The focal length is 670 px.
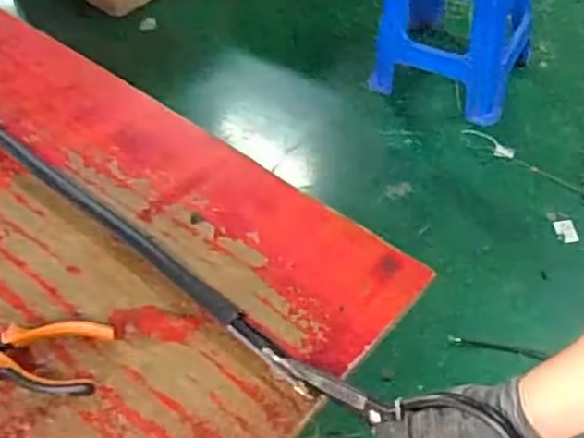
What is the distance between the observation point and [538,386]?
0.426 m

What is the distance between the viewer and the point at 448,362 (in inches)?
55.76

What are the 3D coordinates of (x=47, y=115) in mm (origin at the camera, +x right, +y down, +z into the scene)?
(-271, -119, 832)

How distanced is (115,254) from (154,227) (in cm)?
4.6

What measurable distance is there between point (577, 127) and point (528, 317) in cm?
69.3

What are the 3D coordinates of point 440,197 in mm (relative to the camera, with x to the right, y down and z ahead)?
(386, -57, 1692)

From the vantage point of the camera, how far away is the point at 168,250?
687 millimetres

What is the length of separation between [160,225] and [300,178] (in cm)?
107.5

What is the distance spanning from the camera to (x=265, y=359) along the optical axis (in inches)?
23.18

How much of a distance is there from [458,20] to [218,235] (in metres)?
1.691

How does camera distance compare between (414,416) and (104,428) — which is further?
(104,428)

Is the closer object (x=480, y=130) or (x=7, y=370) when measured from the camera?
(x=7, y=370)

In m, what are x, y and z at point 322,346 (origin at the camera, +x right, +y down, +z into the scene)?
(0.030, 0.113, 0.599)

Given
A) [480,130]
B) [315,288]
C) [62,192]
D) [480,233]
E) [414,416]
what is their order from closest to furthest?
[414,416]
[315,288]
[62,192]
[480,233]
[480,130]

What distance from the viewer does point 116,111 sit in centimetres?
81.4

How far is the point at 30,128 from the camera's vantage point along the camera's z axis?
2.696ft

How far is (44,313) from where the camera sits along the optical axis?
0.653 metres

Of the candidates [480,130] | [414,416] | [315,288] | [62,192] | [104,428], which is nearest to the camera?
[414,416]

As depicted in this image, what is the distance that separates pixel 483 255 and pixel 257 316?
1051 mm

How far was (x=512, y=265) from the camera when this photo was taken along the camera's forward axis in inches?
60.12

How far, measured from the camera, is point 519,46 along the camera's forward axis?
73.65 inches

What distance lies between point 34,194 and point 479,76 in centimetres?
141.3
